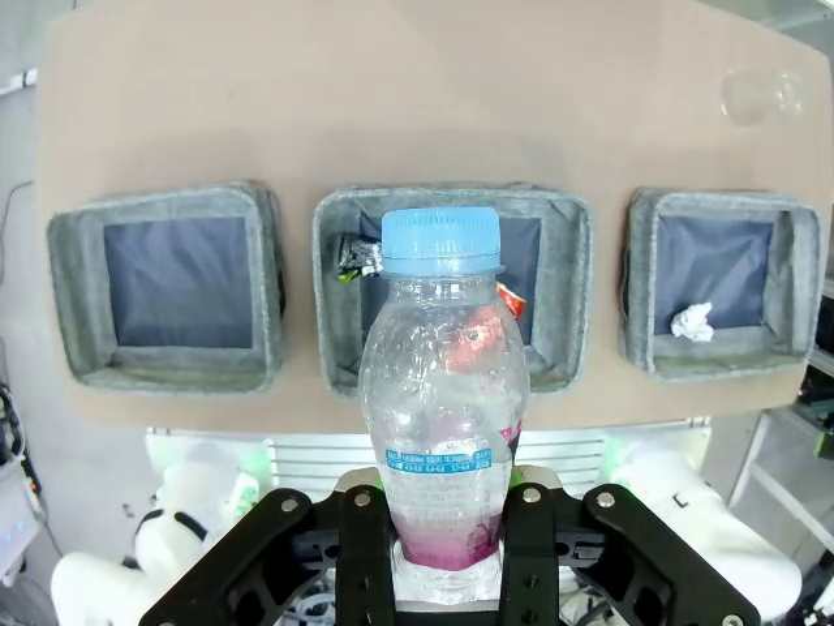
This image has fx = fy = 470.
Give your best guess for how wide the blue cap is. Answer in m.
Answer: 0.015
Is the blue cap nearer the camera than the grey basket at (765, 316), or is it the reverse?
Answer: blue cap
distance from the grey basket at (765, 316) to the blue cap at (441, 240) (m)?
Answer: 0.690
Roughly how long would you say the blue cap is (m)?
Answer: 0.027
